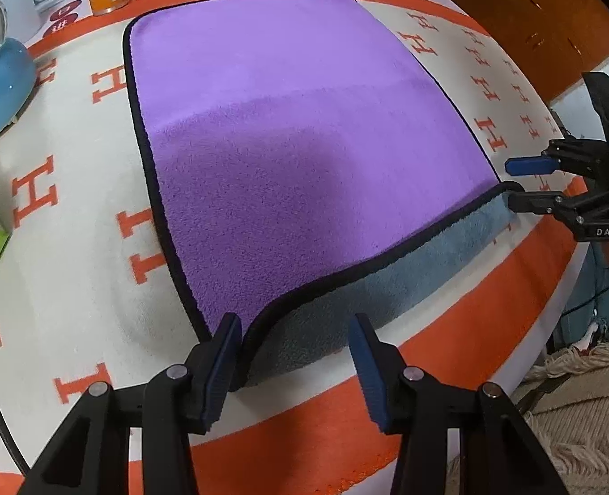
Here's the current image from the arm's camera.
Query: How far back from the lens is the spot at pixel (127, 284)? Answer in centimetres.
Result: 12.8 cm
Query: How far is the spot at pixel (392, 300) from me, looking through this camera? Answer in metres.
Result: 0.151 m
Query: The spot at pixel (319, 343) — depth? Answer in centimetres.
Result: 12.5 cm
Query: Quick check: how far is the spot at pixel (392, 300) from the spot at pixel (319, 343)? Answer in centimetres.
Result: 5.3 cm
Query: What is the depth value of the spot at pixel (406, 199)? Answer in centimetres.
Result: 18.1 cm
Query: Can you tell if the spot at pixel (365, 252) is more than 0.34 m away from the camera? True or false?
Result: False
